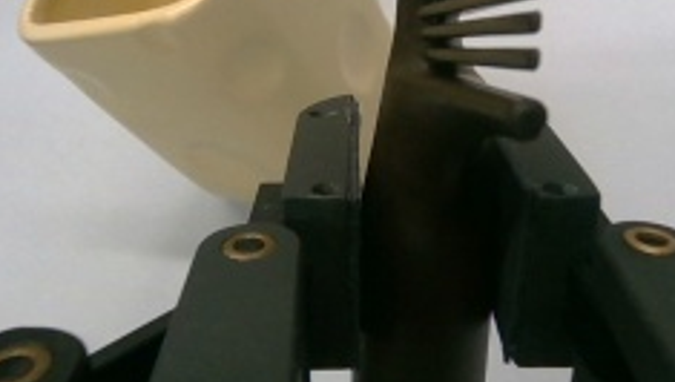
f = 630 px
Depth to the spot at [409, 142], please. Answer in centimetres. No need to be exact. 9cm
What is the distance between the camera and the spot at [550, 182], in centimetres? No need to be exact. 8cm
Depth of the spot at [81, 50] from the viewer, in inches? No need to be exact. 7in
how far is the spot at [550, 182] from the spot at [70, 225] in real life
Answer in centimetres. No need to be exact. 28cm
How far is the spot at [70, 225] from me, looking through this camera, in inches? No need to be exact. 12in
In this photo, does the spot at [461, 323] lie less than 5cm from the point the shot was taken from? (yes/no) No
